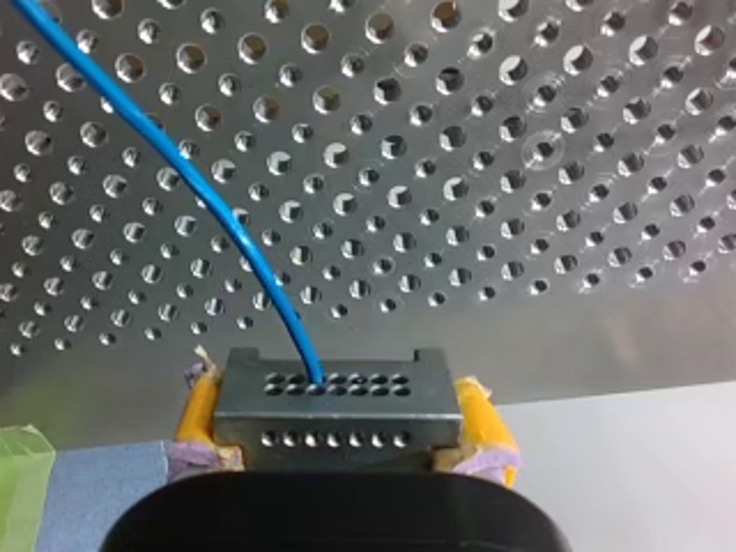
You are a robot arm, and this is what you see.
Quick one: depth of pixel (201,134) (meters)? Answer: 0.234 meters or so.
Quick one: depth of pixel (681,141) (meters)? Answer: 0.244 meters or so.
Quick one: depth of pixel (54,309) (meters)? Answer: 0.278 meters or so.
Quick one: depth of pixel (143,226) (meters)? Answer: 0.256 meters or so.
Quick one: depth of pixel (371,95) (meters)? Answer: 0.229 meters or so.
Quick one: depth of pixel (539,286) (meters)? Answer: 0.282 meters or so.
